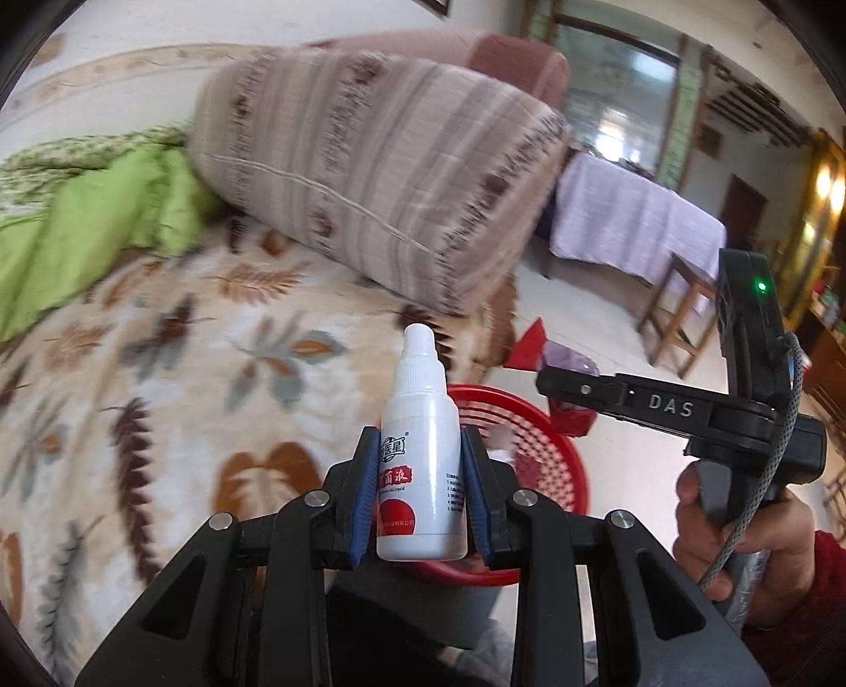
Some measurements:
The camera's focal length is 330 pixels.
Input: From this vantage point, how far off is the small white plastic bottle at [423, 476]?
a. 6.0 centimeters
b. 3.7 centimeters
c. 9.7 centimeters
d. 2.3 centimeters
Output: c
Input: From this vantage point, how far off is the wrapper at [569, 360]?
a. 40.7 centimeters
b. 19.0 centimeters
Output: b
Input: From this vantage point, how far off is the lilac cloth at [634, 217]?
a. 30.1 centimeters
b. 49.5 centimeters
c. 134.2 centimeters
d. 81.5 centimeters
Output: c
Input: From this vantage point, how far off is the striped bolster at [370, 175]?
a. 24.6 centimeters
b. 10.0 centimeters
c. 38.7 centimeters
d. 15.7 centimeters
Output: c
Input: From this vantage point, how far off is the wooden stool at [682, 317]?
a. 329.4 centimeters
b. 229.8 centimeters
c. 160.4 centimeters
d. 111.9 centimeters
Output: d
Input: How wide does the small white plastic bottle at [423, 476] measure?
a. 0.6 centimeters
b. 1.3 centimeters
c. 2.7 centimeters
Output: c
